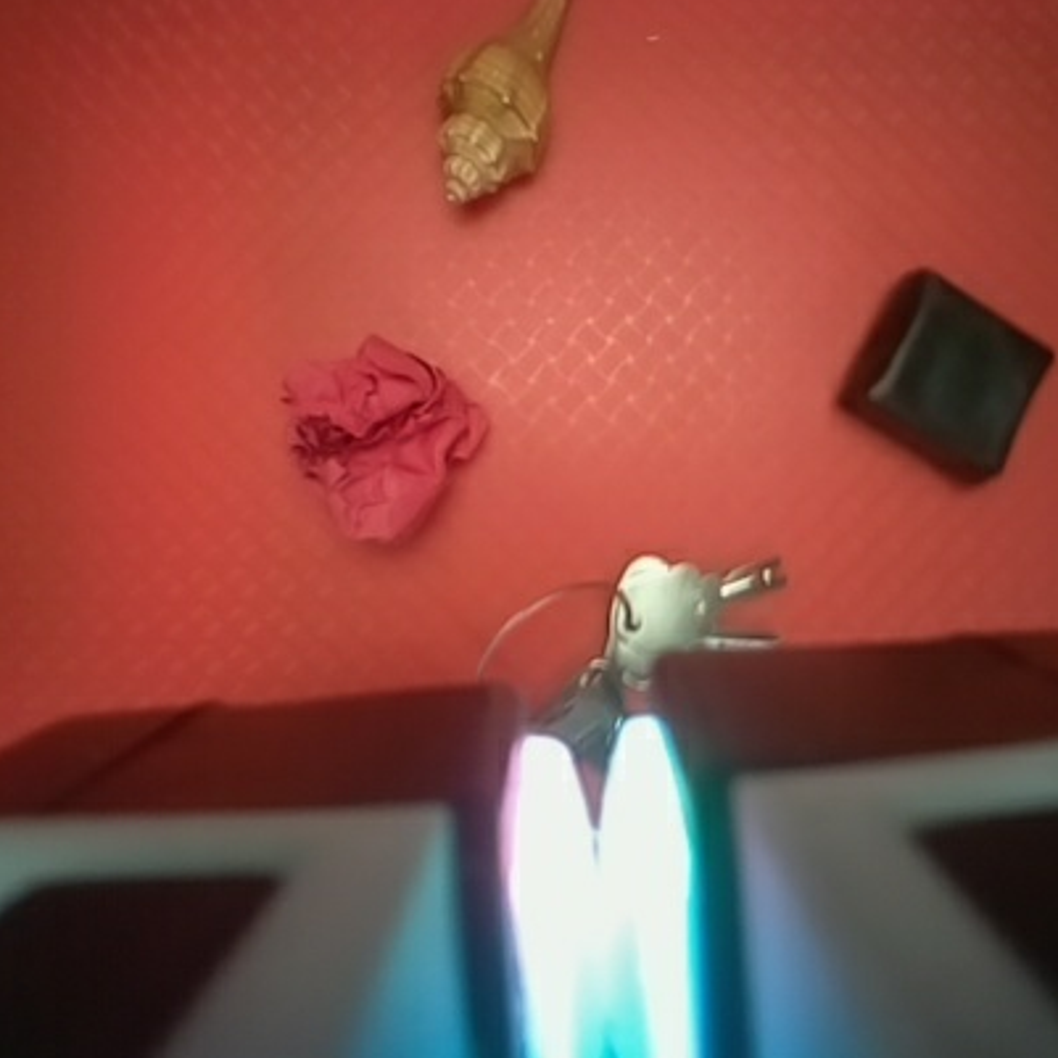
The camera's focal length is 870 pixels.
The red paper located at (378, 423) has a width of 5.1 centimetres.
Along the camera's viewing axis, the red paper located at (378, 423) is 23.1 centimetres out.
